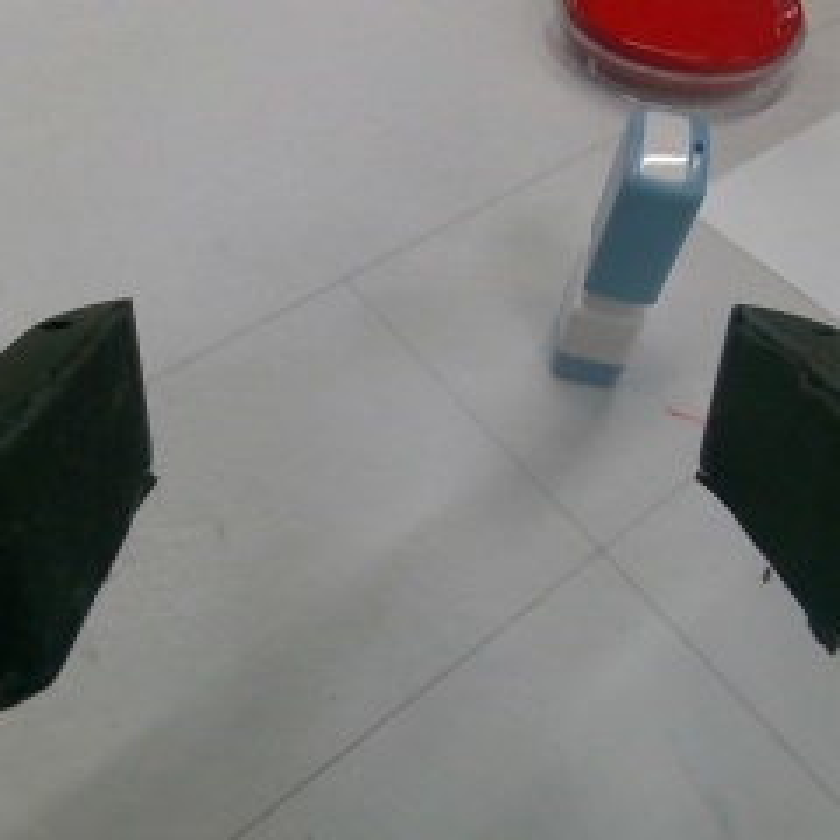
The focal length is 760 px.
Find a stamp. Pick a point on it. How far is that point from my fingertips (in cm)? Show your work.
Where the fingertips would meet: at (411, 387), depth ≈ 10.8 cm
Stamp: at (631, 246), depth ≈ 14.1 cm
Forward = object depth - fingertip depth = 14.1 - 10.8 = 3.3 cm
Right of the fingertips ≈ 4.2 cm
Down from the fingertips ≈ -2.8 cm
Distance = sqrt(forward^2 + right^2 + down^2) = sqrt(3.3^2 + 4.2^2 + (-2.8)^2) = 6.0 cm
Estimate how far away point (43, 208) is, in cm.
20.7
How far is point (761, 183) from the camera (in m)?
0.218
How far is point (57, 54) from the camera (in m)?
0.245
